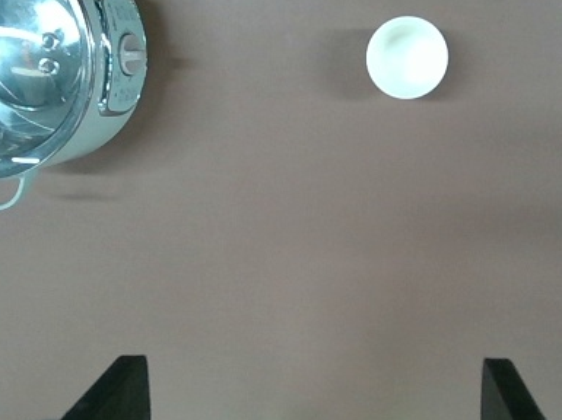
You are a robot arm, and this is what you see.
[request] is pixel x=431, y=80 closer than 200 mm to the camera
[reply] no
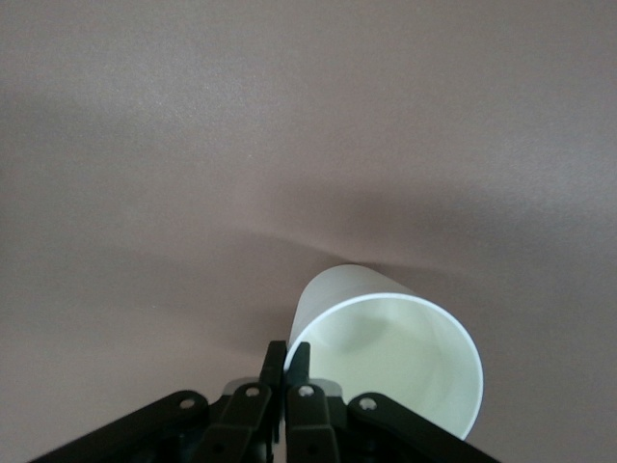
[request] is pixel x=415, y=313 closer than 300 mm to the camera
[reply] yes
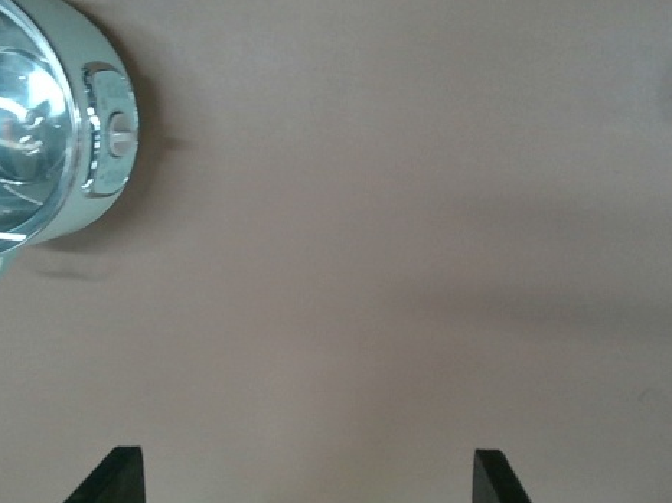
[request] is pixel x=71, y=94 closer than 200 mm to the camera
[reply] no
